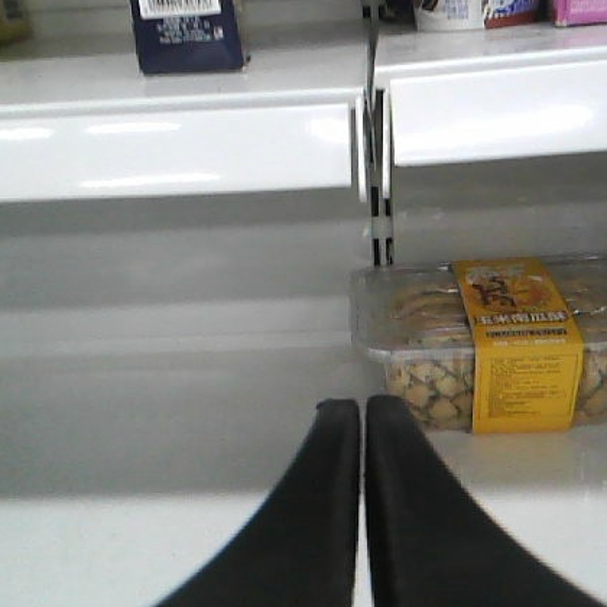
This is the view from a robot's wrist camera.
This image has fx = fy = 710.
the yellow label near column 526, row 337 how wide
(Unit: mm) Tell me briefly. In reality, the yellow label near column 526, row 337 is 70mm wide.
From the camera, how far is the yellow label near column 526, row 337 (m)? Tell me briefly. The range from the camera to the yellow label near column 526, row 337 is 0.485m.
